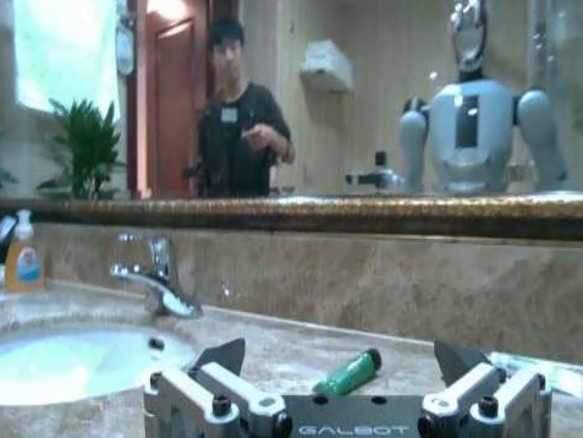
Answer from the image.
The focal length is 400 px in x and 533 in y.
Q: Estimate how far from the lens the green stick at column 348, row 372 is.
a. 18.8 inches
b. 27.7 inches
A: a
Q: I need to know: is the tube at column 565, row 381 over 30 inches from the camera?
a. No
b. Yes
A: a
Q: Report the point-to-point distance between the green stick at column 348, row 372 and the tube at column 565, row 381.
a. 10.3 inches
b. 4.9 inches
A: a
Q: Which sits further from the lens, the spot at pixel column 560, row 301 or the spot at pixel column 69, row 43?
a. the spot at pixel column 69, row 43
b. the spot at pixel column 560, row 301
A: a
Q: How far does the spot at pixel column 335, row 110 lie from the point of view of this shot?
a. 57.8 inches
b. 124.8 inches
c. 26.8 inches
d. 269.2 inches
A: b
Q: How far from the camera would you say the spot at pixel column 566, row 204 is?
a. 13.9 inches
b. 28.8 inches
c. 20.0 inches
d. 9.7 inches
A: c
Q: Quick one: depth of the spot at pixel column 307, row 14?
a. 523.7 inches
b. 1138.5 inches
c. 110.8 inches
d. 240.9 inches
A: c
